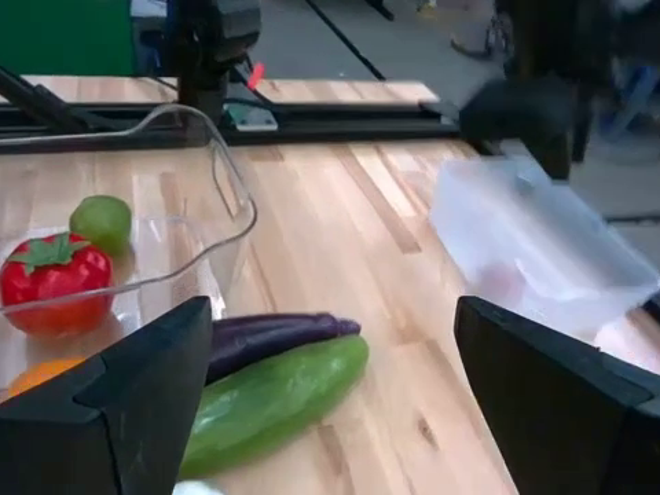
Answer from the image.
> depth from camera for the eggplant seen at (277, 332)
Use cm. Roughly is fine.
30 cm
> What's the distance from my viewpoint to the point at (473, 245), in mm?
418 mm
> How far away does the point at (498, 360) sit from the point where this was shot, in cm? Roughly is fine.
9 cm
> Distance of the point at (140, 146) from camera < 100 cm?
yes
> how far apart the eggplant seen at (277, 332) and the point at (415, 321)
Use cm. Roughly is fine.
13 cm
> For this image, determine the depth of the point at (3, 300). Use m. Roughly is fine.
0.26 m
